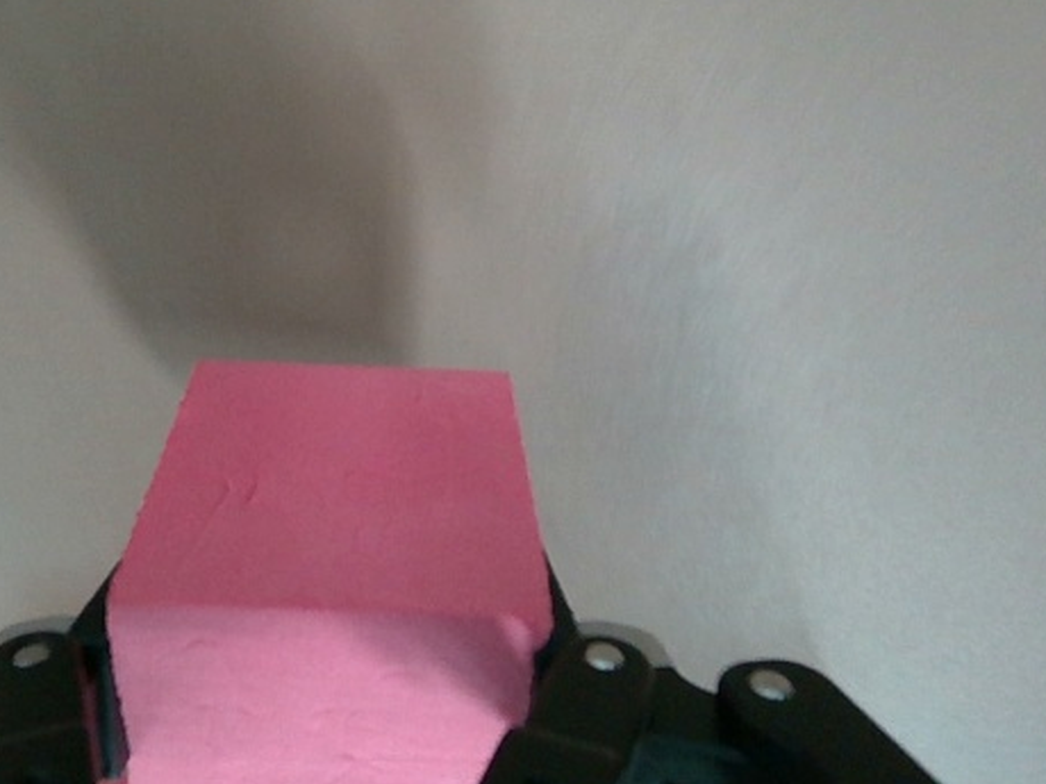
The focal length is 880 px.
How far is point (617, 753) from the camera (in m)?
0.089
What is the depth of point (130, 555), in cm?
11.6
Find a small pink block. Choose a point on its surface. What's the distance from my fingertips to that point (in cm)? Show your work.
Where the fingertips would meet: at (338, 604), depth ~ 16.4 cm
Small pink block: at (328, 596), depth ~ 11.1 cm
Ahead = object depth - fingertip depth = 11.1 - 16.4 = -5.3 cm
Right of the fingertips ~ 0.2 cm
Down from the fingertips ~ -2.1 cm
Distance = sqrt(ahead**2 + right**2 + down**2) = sqrt((-5.3)**2 + 0.2**2 + (-2.1)**2) = 5.7 cm
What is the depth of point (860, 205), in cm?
20.4
